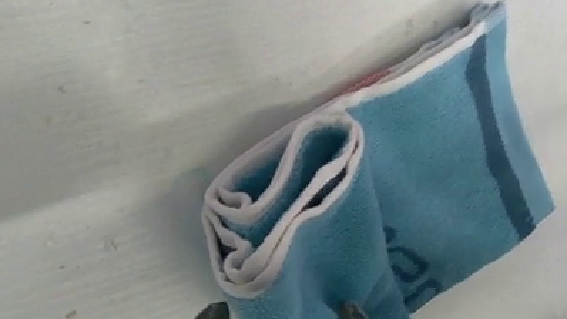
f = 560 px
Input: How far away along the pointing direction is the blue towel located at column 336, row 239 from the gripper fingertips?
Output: About 4.7 cm along the axis.
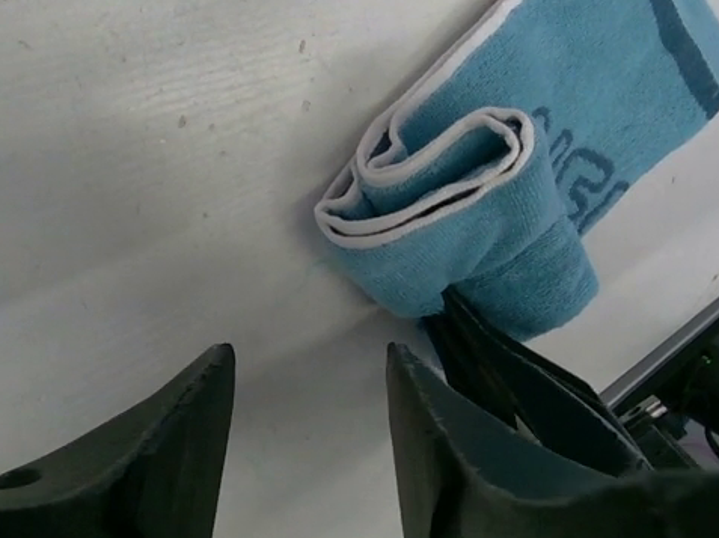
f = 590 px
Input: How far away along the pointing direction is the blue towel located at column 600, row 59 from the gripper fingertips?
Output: About 13.5 cm along the axis.
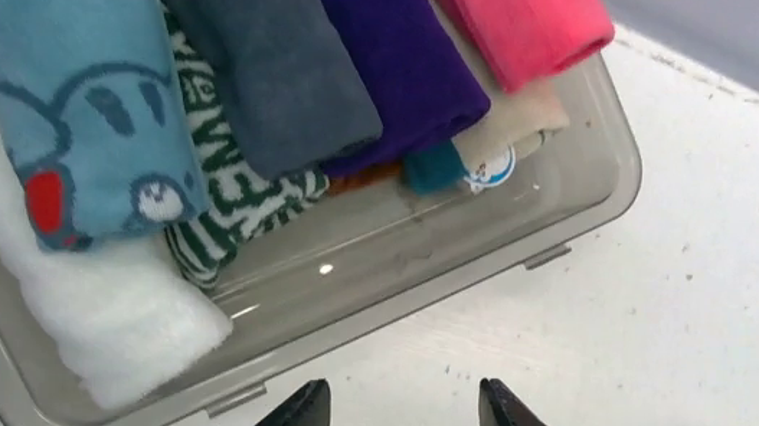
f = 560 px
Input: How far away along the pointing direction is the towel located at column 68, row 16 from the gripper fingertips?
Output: About 17.0 cm along the axis.
